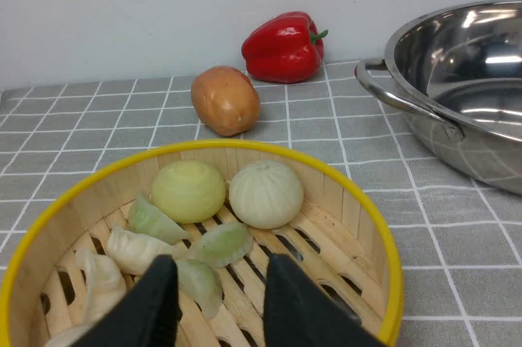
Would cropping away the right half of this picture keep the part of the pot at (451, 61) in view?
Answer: No
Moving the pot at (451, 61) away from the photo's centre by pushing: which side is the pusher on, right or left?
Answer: Left
